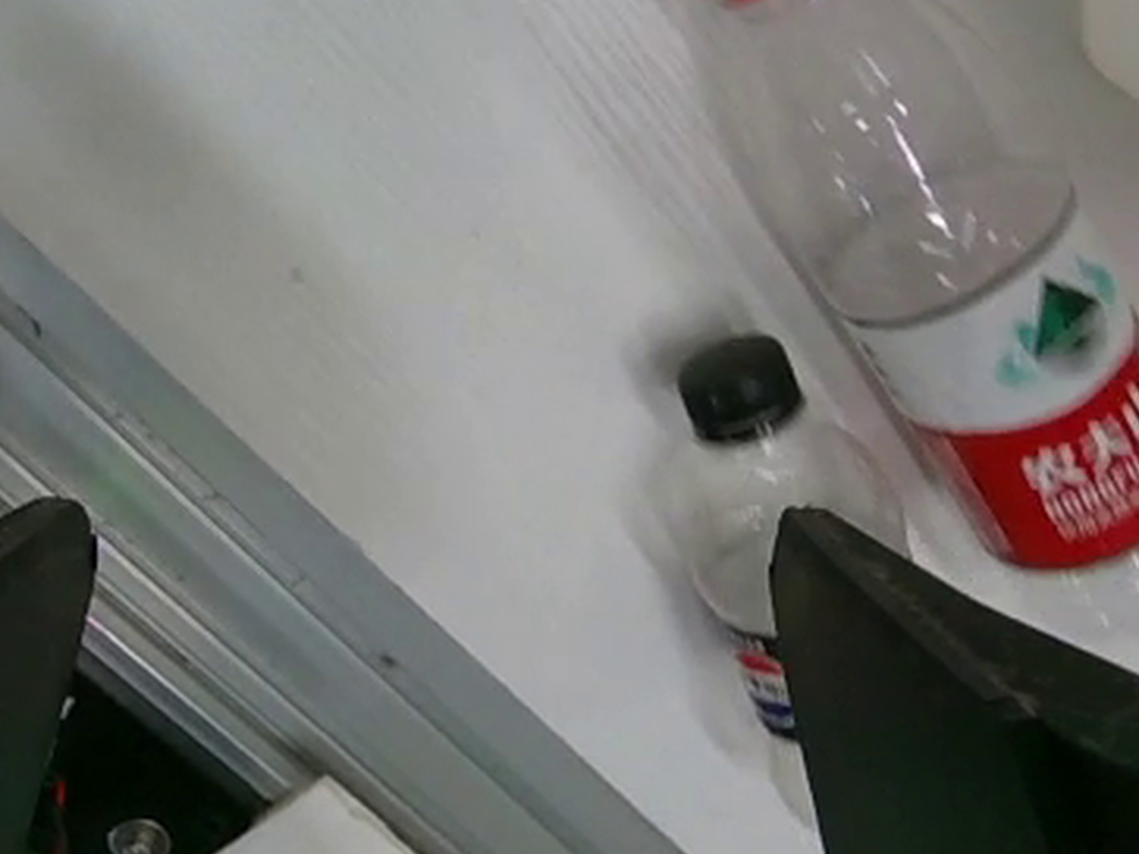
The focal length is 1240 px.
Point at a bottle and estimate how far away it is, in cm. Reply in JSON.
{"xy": [955, 255], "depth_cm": 28.7}
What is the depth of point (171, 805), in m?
0.40
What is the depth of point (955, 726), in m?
0.09
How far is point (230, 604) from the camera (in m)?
0.40
